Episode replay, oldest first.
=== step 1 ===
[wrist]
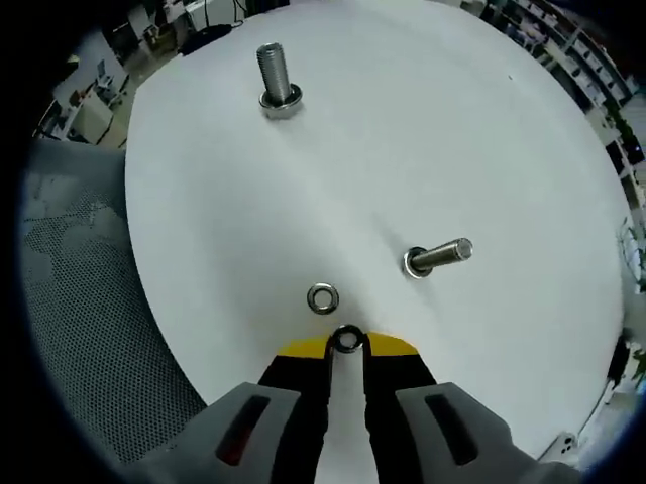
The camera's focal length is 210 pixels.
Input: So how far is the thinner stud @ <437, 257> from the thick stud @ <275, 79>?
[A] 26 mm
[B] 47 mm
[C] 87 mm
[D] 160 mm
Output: D
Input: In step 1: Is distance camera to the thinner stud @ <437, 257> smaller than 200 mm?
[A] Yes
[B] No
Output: A
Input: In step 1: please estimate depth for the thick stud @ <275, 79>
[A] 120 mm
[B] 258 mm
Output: A
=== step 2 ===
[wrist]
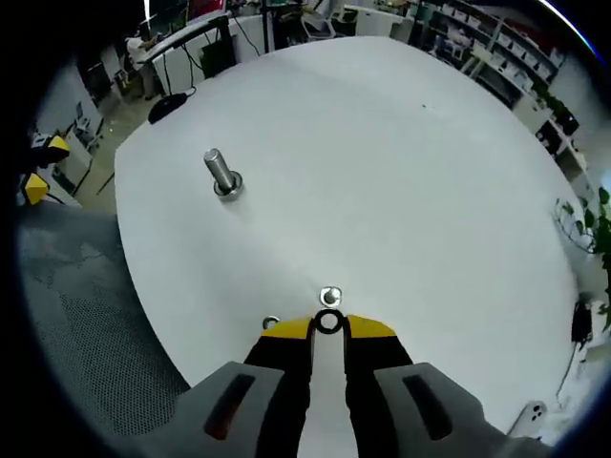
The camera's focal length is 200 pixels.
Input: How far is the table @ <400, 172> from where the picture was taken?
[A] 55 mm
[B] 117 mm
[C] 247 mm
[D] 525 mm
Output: C
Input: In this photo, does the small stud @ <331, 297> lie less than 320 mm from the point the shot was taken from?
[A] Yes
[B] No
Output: A
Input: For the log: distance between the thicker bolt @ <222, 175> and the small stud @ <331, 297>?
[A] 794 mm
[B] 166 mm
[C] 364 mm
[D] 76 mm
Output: B
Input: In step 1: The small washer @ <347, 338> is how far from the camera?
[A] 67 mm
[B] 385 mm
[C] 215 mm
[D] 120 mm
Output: D
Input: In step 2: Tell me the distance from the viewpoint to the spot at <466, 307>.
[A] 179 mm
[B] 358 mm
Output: A
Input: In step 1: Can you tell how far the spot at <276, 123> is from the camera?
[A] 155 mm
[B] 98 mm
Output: A
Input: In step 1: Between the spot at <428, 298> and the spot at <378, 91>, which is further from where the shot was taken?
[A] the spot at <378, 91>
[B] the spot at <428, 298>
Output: A
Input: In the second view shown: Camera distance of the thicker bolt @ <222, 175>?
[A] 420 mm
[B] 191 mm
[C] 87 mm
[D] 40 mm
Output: B
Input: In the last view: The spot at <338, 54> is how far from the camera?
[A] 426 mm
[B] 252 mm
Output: A
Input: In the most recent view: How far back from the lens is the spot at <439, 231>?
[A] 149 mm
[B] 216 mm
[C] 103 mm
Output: B
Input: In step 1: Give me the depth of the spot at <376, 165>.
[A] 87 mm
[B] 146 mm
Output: B
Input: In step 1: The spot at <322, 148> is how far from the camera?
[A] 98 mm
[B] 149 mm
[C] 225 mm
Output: B
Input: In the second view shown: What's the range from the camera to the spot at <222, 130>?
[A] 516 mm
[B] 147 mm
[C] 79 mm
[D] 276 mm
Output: D
